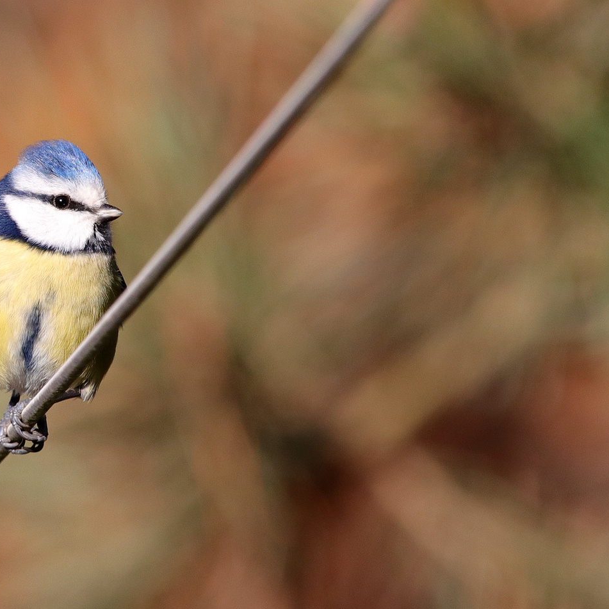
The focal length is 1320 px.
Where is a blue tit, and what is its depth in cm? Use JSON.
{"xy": [33, 279], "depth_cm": 34.9}
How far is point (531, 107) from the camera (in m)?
0.482
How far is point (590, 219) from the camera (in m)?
0.490
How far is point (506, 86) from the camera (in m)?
0.482
